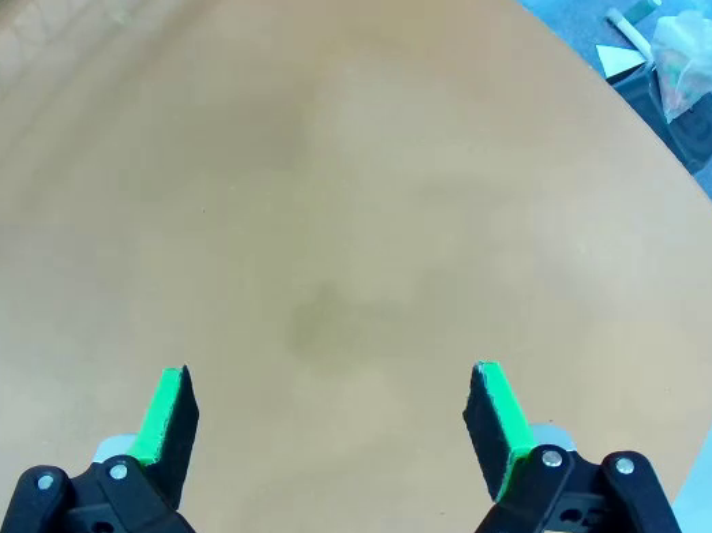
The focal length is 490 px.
> how far apart the point at [679, 53] and the point at [4, 461]
[millimeters]
1443
> what is distance of the point at [87, 276] to the camera
[millimeters]
276
> distance the point at [613, 488] and the point at [18, 107]
[millimeters]
380
> Does the gap between the lens and the point at [679, 53] exceed 1900 millimeters?
Nope.
> I want to know how far the point at [18, 107] is from the camera. [millimeters]
276
